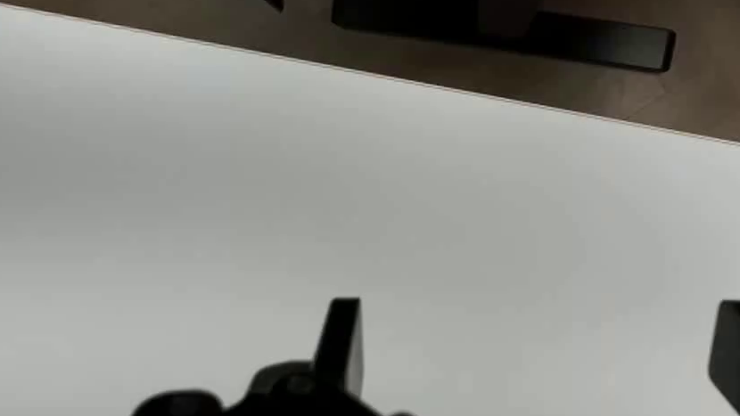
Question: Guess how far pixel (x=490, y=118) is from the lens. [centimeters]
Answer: 46.8 centimeters.

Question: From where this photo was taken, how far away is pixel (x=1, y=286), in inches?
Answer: 19.8 inches.

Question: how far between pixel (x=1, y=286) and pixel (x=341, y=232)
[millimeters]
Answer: 255 millimeters.

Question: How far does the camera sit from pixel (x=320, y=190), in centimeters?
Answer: 47.9 centimeters.

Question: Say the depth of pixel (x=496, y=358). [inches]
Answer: 18.4 inches.

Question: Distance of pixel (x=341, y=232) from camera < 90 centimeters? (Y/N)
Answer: Y.

